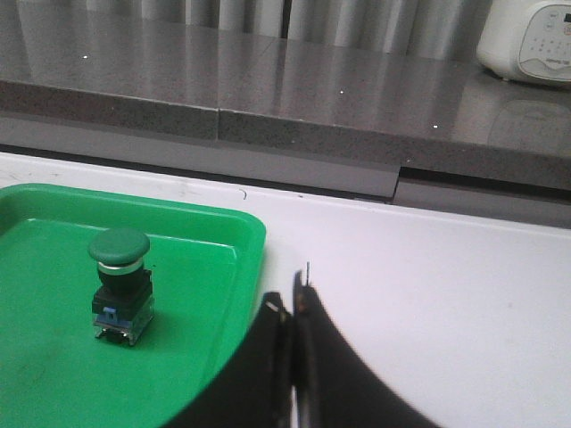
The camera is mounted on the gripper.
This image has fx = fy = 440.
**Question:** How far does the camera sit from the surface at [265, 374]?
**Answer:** 2.9 inches

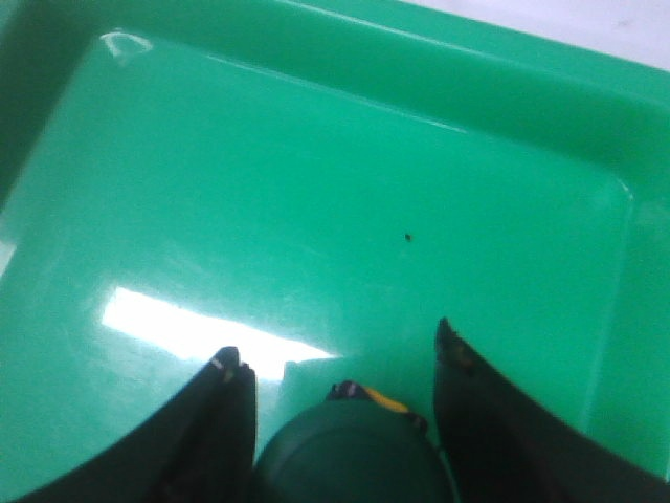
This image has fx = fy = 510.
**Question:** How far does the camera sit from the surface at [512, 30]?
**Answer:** 6.9 inches

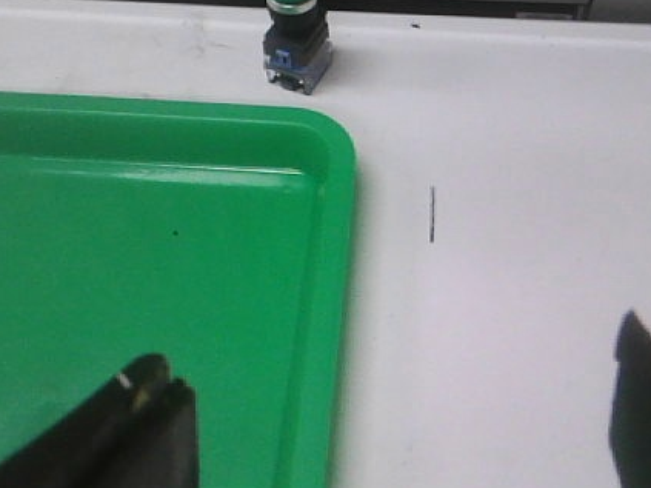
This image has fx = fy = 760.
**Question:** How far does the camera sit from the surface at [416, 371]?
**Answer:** 14.1 inches

